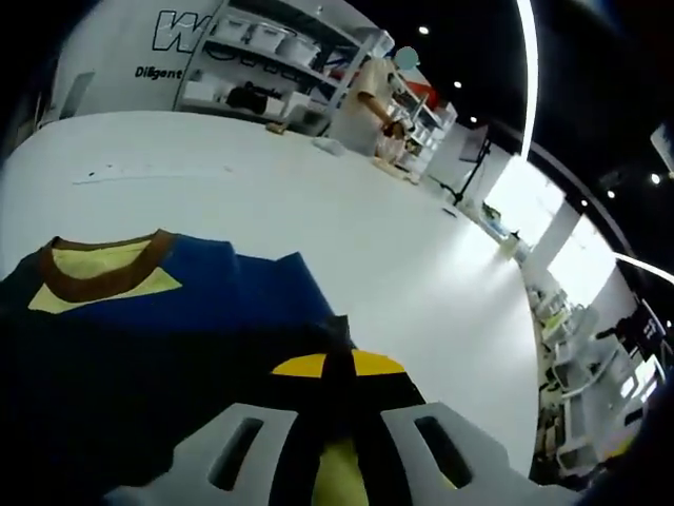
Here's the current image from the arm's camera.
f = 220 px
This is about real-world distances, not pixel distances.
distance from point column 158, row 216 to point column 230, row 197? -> Approximately 10.1 centimeters
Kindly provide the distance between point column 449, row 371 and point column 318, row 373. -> Approximately 16.6 centimeters
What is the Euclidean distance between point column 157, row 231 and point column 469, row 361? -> Approximately 34.3 centimeters
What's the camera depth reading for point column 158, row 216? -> Approximately 16.2 centimeters
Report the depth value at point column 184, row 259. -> Approximately 13.9 centimeters
